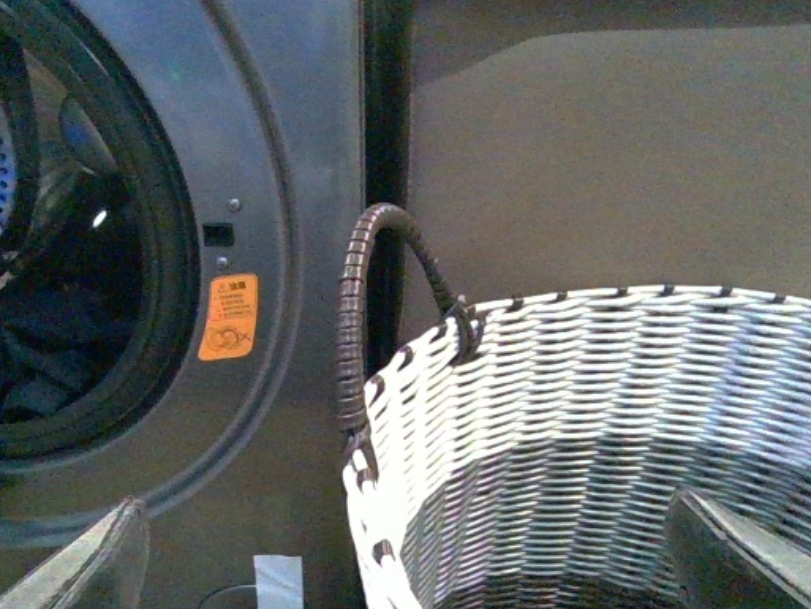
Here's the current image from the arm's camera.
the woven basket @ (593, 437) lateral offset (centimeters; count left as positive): -17.8
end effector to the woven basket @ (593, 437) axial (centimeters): 30.0
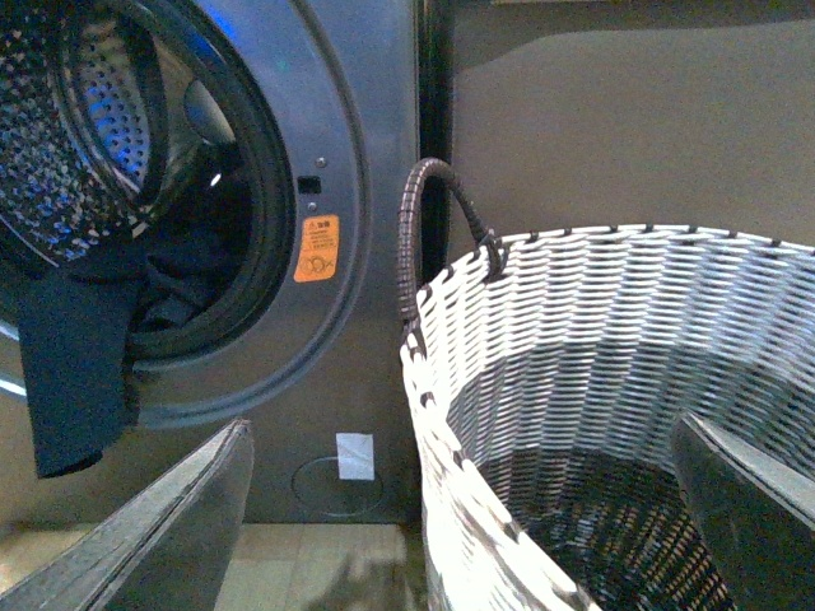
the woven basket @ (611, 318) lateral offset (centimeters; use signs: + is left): -17.2
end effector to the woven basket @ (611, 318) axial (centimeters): 31.0
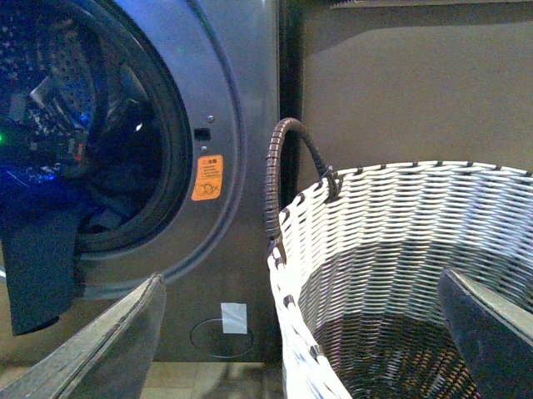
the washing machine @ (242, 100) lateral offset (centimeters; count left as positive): +3.5
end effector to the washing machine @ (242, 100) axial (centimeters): 29.6
